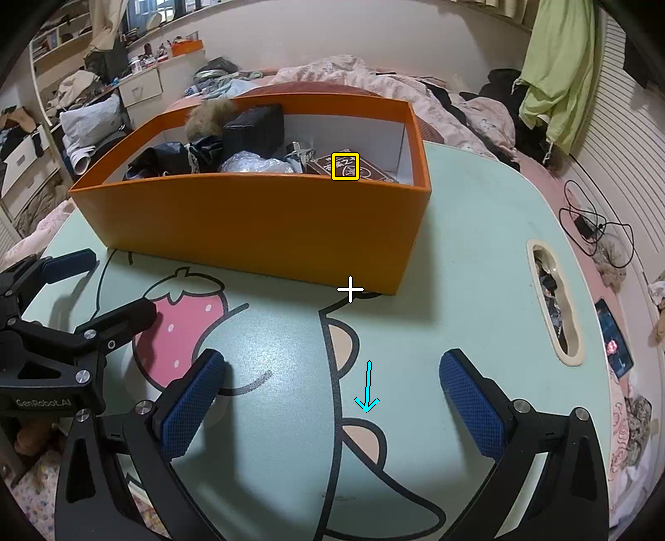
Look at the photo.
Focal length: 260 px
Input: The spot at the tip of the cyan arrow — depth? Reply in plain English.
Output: The spot at the tip of the cyan arrow sits 9.9 centimeters from the camera.
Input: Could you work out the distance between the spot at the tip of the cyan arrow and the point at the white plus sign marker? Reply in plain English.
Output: Straight-line distance, the spot at the tip of the cyan arrow to the point at the white plus sign marker: 6.3 centimeters.
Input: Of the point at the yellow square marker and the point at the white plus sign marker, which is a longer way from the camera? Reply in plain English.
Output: Seen from the camera, of the point at the yellow square marker and the point at the white plus sign marker the further one is the point at the yellow square marker.
